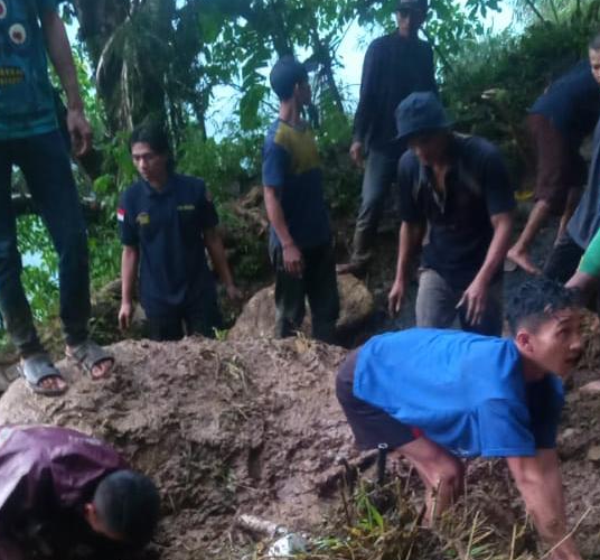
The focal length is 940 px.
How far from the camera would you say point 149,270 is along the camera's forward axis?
568 cm

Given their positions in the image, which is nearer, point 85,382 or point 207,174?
point 85,382

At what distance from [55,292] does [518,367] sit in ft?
29.0

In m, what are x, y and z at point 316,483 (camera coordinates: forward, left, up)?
(4.47, -0.08, -0.97)

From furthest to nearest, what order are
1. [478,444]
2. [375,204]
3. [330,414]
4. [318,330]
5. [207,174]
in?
1. [207,174]
2. [375,204]
3. [318,330]
4. [330,414]
5. [478,444]

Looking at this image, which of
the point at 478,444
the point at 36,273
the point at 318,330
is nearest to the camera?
the point at 478,444

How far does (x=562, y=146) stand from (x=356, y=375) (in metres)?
2.35

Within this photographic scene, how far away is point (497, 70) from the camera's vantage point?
10223 millimetres

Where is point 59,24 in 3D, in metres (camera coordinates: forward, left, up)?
(4.51, 1.14, 1.21)

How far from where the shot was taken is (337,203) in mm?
9324

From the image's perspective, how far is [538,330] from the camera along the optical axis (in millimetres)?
3252

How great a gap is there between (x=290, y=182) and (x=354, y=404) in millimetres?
2221

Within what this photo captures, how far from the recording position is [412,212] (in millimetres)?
5110

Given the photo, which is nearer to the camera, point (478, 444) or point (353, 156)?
point (478, 444)

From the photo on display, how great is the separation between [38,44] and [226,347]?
185 cm

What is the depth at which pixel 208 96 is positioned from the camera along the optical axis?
10332 millimetres

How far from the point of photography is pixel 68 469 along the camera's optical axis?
361 centimetres

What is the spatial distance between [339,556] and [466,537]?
1.80 feet

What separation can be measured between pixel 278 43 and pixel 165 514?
697cm

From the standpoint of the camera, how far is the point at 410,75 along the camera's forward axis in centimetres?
742

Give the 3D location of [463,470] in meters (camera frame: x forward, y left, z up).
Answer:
(3.85, -0.68, -0.79)

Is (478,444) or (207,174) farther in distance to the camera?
(207,174)

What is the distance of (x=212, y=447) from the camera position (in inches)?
185
